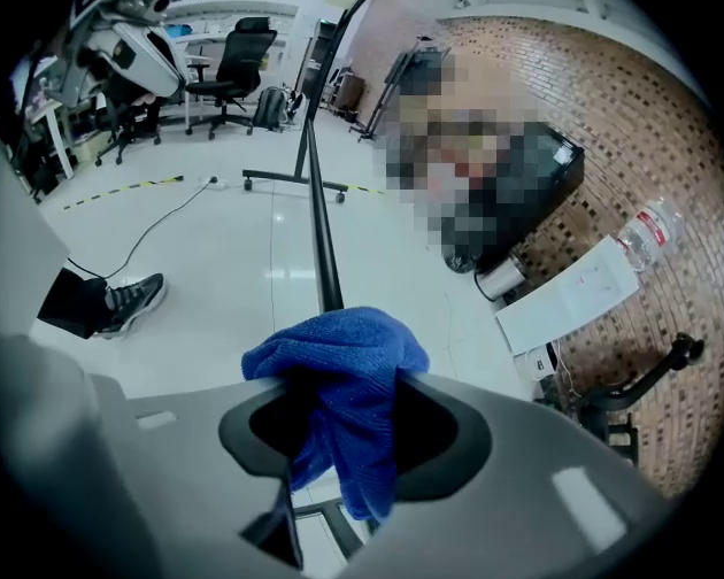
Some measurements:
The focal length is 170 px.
Input: Could you figure out which of the blue cloth located at x=337, y=363 and the surface at x=253, y=272 is farther away?
1) the surface at x=253, y=272
2) the blue cloth located at x=337, y=363
Output: 1
Input: camera to the surface at x=403, y=225 distance pls
1) 23.5 cm
2) 214.5 cm
3) 49.1 cm
4) 102.7 cm
Output: 4
Input: I want to know how far the surface at x=193, y=288 is from the camera.
1) 77.5 cm
2) 39.4 cm
Output: 2
Input: Where along the depth axis is the surface at x=214, y=182, counting from the camera?
1) 34.2 cm
2) 57.4 cm
Output: 2
Input: Can you tell me which is farther away, the surface at x=259, y=144 or the surface at x=249, y=157?
1) the surface at x=249, y=157
2) the surface at x=259, y=144
Output: 2
